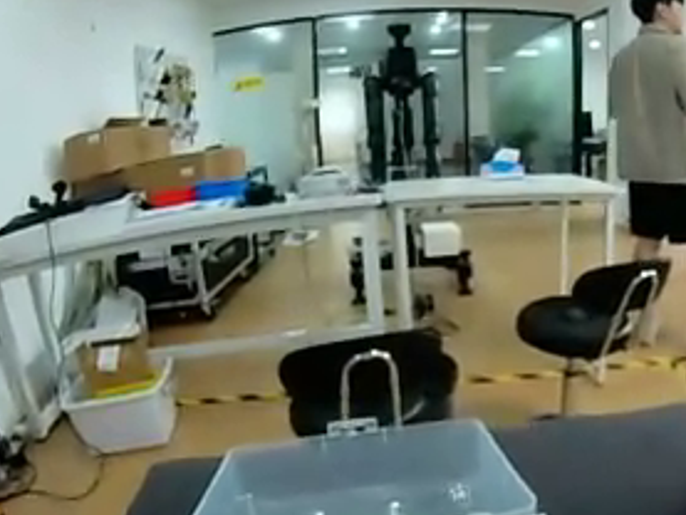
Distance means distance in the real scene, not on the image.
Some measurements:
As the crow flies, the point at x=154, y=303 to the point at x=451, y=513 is 2.92 meters.
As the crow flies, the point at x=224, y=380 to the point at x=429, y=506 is 2.08 meters.
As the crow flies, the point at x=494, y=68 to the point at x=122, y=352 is 5.02 meters.
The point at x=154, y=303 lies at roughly 2.91 meters from the camera.
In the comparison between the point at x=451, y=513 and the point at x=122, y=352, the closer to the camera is the point at x=451, y=513.
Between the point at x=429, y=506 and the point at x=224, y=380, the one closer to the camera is the point at x=429, y=506.
